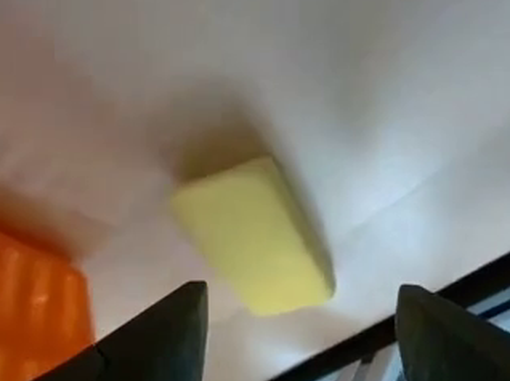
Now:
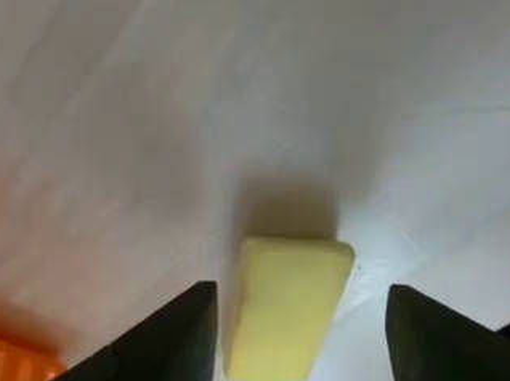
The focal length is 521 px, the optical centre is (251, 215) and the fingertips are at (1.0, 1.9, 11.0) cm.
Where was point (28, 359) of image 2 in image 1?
[44, 262]
